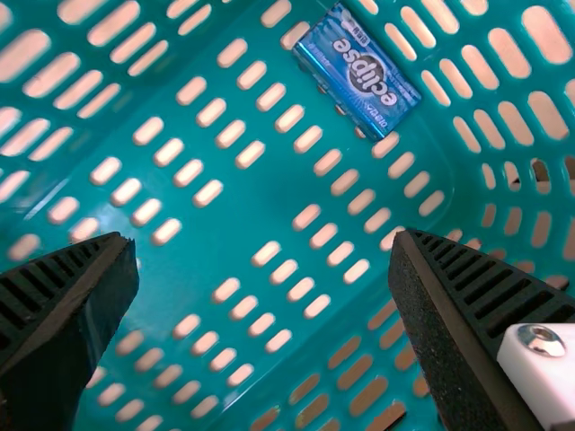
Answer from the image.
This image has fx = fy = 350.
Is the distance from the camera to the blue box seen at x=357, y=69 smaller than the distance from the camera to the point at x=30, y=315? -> No.
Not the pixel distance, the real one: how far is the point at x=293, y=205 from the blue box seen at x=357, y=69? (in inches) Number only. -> 3.7
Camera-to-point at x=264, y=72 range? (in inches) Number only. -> 9.0
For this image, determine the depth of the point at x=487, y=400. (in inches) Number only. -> 2.4
